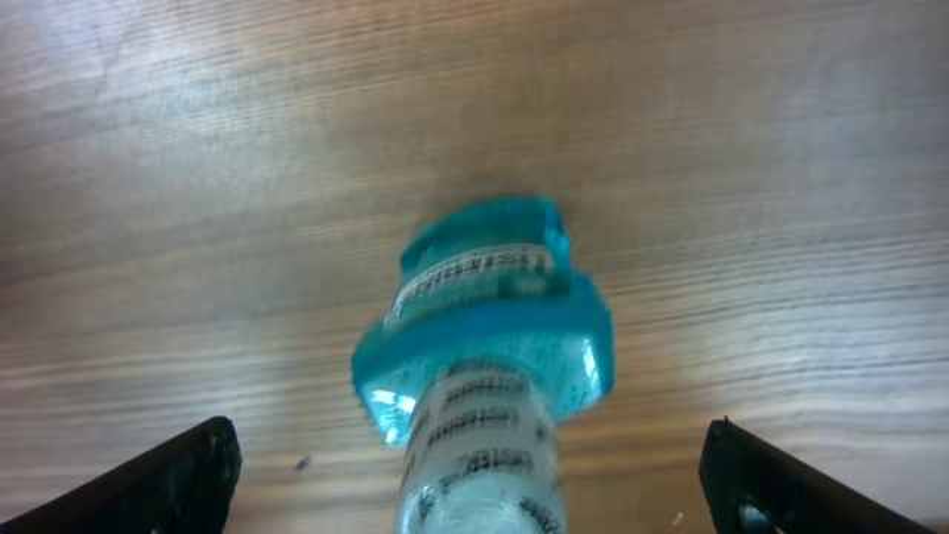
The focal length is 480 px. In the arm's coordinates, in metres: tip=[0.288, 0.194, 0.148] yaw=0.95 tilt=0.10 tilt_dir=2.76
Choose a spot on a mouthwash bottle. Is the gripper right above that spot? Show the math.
Mouthwash bottle: at (482, 361)
Spot straight below the gripper: (471, 380)
Gap right in the picture ≈ 0.002 m
Gap up in the picture ≈ 0.002 m
Picture right, in the arm's axes = (cos(yaw), sin(yaw)) = (cos(0.95), sin(0.95)) = (0.582, 0.813)
Picture up, in the arm's axes = (-sin(yaw), cos(yaw)) = (-0.813, 0.582)
Move = gap right × picture right + gap up × picture up = 0.002 × (0.582, 0.813) + 0.002 × (-0.813, 0.582) = (0.000, 0.003) m
Target = tip + move = (0.288, 0.194) + (0.000, 0.003) = (0.288, 0.197) m
Length of the move = √(0.000² + 0.003²) = 0.003 m
Lined up (within 0.02 m)? 0.003 < 0.02, so yes
